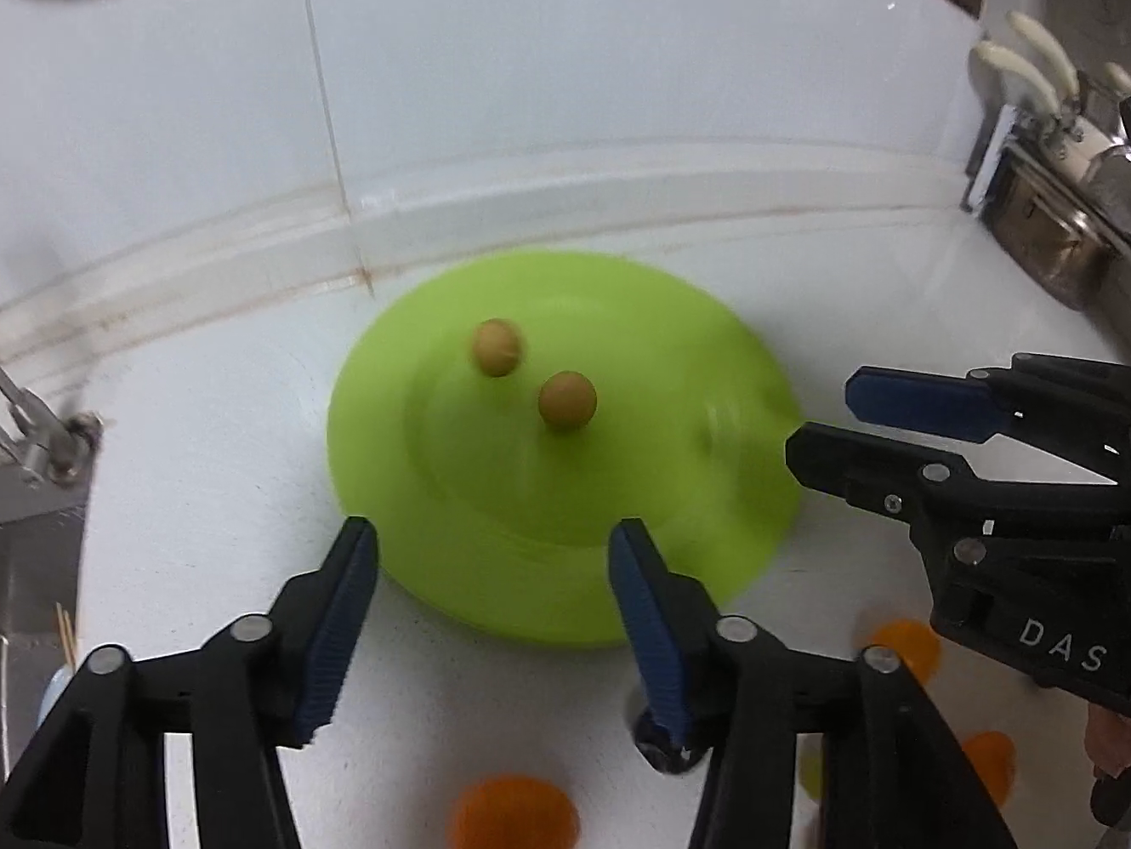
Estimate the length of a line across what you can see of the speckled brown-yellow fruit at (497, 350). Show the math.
Real size ≈ 2.8 cm
Opposite edges: (497, 319), (497, 377)
Size in the image = 377 - 319 = 58 px
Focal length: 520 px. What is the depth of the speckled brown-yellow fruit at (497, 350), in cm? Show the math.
Distance from the camera = focal length · real size / size in the image = 520 · 2.8 / 58 = 25.1 cm
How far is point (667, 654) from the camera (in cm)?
7.6
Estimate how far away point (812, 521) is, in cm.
20.3
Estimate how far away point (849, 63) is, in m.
0.285
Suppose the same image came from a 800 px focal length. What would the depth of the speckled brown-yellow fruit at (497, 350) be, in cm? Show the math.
Distance from the camera = focal length · real size / size in the image = 800 · 2.8 / 58 = 38.6 cm
